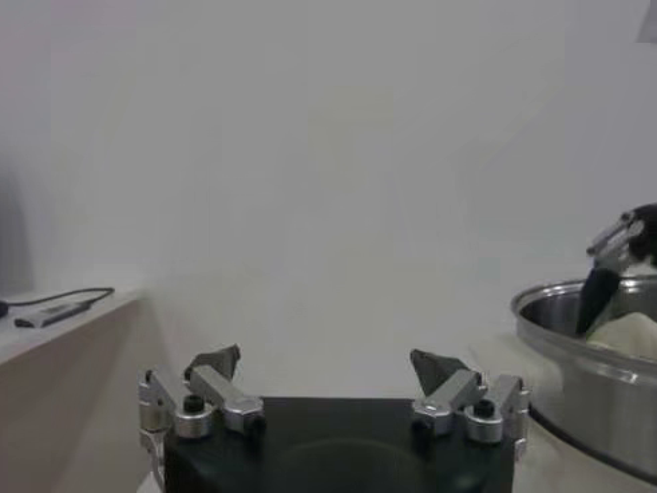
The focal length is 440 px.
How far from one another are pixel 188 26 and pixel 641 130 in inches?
26.71

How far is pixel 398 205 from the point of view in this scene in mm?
668

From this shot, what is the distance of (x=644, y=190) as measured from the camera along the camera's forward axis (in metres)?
0.645

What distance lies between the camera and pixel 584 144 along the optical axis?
0.643 m

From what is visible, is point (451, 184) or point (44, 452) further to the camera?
point (44, 452)

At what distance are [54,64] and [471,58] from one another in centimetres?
64.4

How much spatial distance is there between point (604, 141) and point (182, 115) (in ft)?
2.043

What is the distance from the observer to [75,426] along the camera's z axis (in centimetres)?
74.3

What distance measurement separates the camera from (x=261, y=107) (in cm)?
66.4

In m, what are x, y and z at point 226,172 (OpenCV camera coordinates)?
(-0.158, -0.115, 0.678)

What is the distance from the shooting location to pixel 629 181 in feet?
2.115

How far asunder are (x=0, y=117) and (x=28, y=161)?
8.6 cm

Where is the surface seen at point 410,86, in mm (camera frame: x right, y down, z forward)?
(118, -233, 648)

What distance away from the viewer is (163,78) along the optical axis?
669mm

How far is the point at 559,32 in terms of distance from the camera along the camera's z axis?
2.059 feet

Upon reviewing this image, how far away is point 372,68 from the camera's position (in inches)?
25.52

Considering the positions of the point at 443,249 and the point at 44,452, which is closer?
the point at 443,249

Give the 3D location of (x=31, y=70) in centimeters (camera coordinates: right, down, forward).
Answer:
(-47.8, -28.3, 68.3)

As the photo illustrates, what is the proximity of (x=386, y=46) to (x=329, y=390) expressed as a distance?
20.98 inches

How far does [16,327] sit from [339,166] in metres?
0.464
